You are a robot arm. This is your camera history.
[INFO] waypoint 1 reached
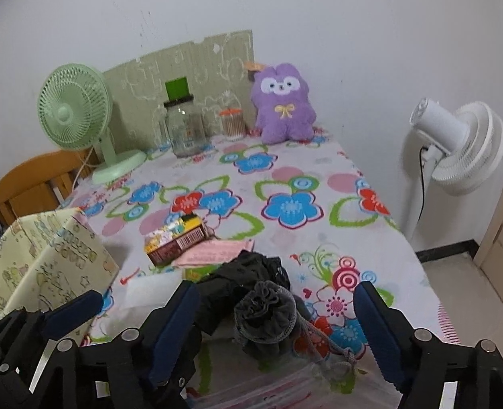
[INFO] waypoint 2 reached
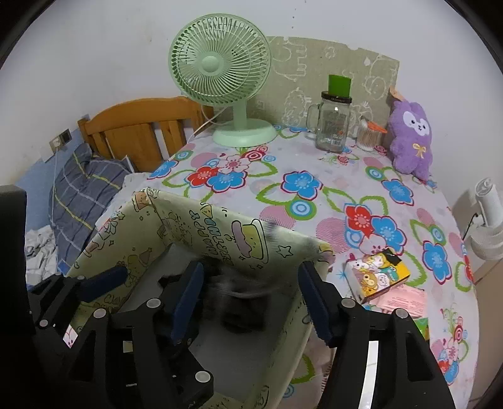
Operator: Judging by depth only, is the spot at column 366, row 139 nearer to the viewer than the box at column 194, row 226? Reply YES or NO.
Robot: NO
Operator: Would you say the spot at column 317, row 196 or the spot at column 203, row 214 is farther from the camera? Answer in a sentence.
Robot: For the spot at column 317, row 196 versus the spot at column 203, row 214, the deeper object is the spot at column 317, row 196.
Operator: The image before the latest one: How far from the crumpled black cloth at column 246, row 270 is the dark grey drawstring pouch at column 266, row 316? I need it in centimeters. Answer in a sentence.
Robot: The estimated distance from the crumpled black cloth at column 246, row 270 to the dark grey drawstring pouch at column 266, row 316 is 4.7 centimeters.
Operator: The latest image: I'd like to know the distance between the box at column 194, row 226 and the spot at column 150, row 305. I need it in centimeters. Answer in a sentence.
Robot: In the real scene, the box at column 194, row 226 and the spot at column 150, row 305 are separated by 11.7 centimeters, point to point.
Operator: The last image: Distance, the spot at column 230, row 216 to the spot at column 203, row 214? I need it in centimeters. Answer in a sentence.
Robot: A string stretched from the spot at column 230, row 216 to the spot at column 203, row 214 would measure 2.7 centimeters.
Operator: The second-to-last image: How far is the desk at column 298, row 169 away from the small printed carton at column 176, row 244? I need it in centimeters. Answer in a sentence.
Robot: The real-world distance between the desk at column 298, row 169 and the small printed carton at column 176, row 244 is approximately 24.6 centimeters.
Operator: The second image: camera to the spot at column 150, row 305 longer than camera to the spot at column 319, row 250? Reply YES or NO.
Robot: NO
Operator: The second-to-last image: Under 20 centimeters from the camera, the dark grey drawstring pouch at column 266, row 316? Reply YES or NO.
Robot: YES
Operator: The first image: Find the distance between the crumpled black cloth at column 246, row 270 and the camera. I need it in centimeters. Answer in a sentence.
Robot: The distance from the camera to the crumpled black cloth at column 246, row 270 is 18.1 centimeters.
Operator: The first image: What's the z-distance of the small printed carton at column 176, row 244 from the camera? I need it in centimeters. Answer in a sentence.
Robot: In camera coordinates, the small printed carton at column 176, row 244 has a depth of 26.2 centimeters.
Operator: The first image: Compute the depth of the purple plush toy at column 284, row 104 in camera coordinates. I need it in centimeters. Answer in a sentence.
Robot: The depth of the purple plush toy at column 284, row 104 is 50.9 centimeters.
